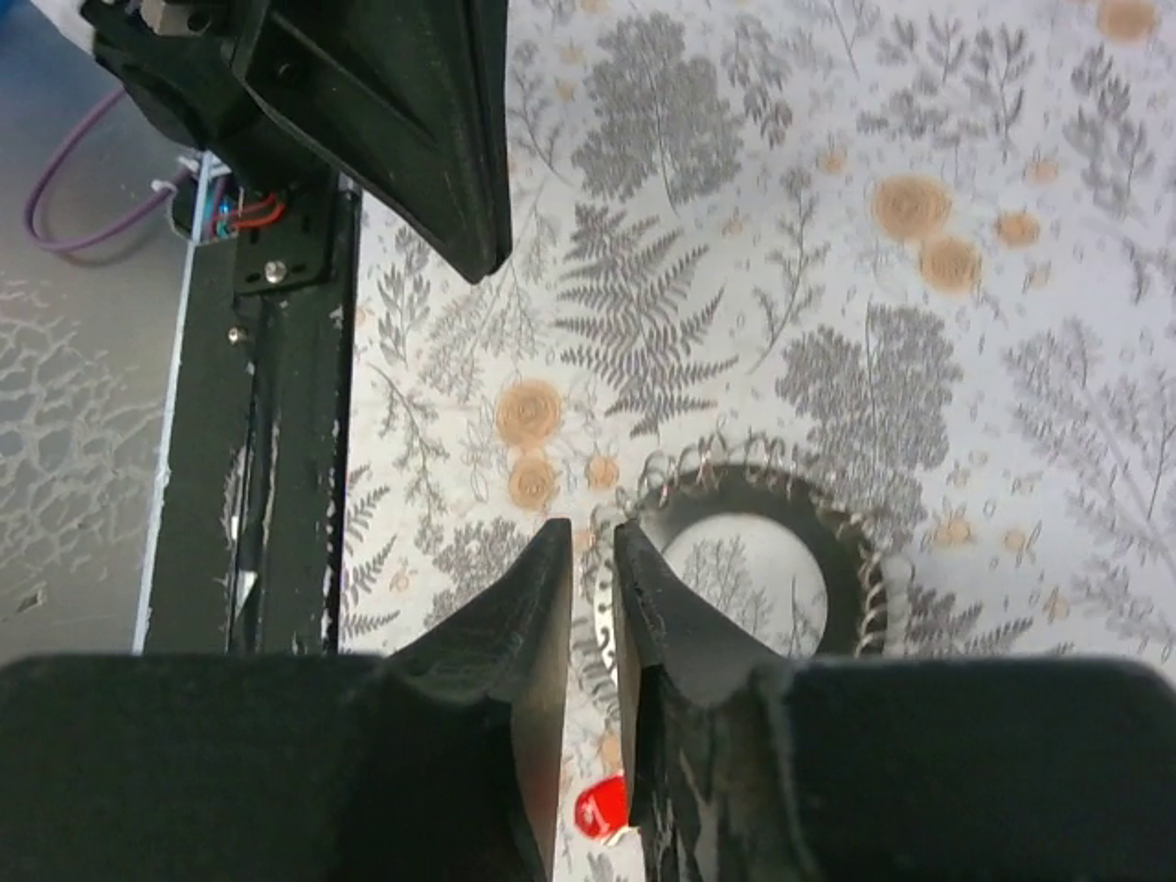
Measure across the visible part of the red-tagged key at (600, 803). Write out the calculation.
Physical size ≈ 2.5 cm
Opposite edges: (600, 783), (600, 838)
Size in pixels = 838 - 783 = 55 px
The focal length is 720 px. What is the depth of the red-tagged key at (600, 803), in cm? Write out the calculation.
Distance from the camera = focal length × physical size / size in pixels = 720 × 2.5 / 55 = 32.7 cm
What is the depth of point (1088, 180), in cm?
37.1
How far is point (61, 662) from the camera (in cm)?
3.5
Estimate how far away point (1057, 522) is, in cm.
32.8
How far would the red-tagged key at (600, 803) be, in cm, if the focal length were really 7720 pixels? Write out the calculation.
Distance from the camera = focal length × physical size / size in pixels = 7720 × 2.5 / 55 = 350.9 cm
